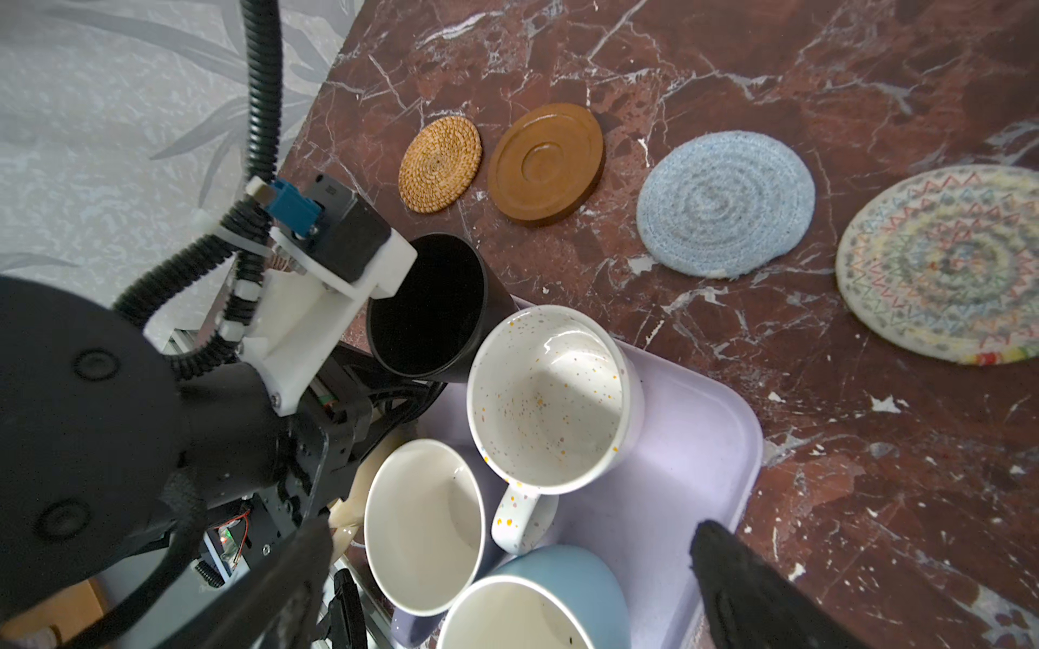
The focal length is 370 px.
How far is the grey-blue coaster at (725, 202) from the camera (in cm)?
26.9
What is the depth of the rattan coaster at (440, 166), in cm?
37.3
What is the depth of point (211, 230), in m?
0.13
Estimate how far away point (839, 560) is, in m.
0.20
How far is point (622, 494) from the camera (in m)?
0.25
